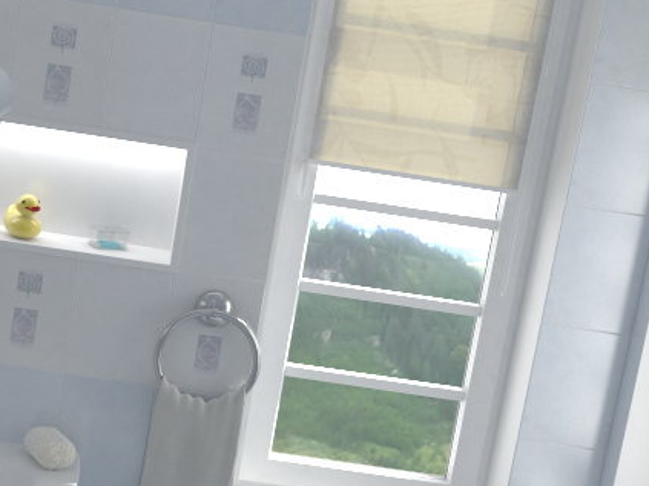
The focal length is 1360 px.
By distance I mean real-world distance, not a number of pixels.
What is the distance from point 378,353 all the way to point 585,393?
58cm

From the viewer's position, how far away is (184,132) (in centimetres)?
359

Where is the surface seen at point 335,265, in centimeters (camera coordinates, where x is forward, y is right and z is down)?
(391, 3, 7)

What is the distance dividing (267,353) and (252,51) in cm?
90

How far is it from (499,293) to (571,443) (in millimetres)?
460

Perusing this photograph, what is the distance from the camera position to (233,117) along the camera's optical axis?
11.8ft

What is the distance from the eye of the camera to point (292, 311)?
12.8 feet

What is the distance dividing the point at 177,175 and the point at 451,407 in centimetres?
105

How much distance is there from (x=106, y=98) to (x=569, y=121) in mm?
1266

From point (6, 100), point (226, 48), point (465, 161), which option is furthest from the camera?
point (465, 161)

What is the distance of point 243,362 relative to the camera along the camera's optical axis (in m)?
3.73

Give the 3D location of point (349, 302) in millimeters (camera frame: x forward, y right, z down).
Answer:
(3937, 68, 171)

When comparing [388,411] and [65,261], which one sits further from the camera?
[388,411]

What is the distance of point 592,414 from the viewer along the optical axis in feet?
12.7

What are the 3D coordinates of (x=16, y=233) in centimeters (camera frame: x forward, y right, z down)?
(362, -83, -2)

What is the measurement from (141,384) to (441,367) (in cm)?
88

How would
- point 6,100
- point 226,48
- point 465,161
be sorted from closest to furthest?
point 6,100 < point 226,48 < point 465,161

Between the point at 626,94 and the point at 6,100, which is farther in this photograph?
the point at 626,94

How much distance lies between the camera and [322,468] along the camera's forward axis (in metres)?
4.01

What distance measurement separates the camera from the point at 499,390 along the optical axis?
4.04 meters

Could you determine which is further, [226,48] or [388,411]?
[388,411]

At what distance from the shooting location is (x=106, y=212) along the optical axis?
380 cm

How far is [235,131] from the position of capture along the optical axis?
3603 mm
